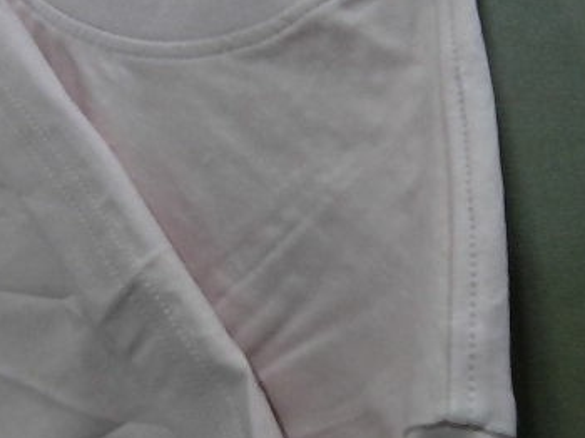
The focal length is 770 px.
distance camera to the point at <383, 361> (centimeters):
19.3
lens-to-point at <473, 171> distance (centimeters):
19.1
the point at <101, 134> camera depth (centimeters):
22.6
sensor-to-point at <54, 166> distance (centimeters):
22.2
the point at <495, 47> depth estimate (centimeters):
19.5
